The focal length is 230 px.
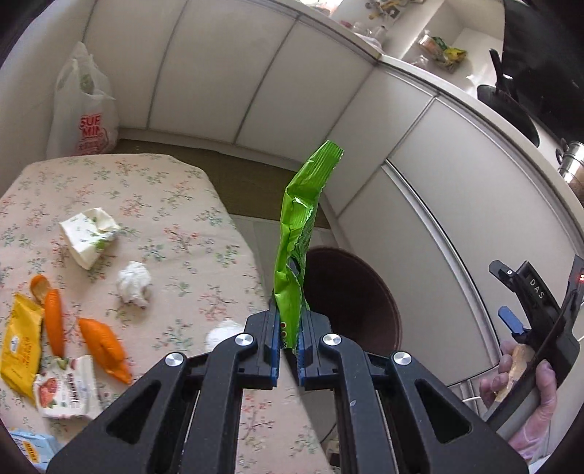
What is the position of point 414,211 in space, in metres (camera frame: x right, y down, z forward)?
(0.381, -0.089, 0.595)

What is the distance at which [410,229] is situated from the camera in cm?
60.7

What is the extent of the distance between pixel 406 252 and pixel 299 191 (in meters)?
0.608

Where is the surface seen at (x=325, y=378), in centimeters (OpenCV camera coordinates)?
(1.3, 4.5, 6.4)

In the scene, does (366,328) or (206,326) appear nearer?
(206,326)

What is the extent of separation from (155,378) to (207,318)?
9.19 inches

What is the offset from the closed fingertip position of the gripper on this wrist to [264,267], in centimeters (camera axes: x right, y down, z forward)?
(-7.3, 4.8, 57.1)

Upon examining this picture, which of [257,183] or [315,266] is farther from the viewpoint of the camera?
[257,183]

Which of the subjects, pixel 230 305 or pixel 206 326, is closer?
pixel 206 326

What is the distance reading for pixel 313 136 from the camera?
3.252ft

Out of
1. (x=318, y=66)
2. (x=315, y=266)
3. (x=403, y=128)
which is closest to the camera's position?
(x=315, y=266)

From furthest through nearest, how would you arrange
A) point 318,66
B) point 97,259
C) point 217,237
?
point 318,66
point 217,237
point 97,259

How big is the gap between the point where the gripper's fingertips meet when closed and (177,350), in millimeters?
187

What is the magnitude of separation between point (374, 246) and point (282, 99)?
0.692m

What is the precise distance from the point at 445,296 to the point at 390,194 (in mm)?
372

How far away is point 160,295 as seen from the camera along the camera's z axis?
0.253 meters

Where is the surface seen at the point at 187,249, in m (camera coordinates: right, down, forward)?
(-0.152, 0.012, 0.316)

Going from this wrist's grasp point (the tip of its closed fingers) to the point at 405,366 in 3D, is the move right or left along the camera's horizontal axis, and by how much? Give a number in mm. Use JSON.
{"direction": "right", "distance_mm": 39}

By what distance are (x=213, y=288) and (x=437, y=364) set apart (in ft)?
1.995

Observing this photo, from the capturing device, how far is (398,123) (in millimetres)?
646

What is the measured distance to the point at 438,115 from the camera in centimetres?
50.3

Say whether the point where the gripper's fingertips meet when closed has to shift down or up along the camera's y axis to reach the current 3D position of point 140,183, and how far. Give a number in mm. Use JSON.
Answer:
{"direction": "up", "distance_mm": 143}

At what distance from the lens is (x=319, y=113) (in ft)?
2.928

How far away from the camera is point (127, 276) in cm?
21.4

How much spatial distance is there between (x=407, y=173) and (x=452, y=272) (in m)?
0.337

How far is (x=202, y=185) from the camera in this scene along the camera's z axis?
1.386 feet

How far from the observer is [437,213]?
52.9cm
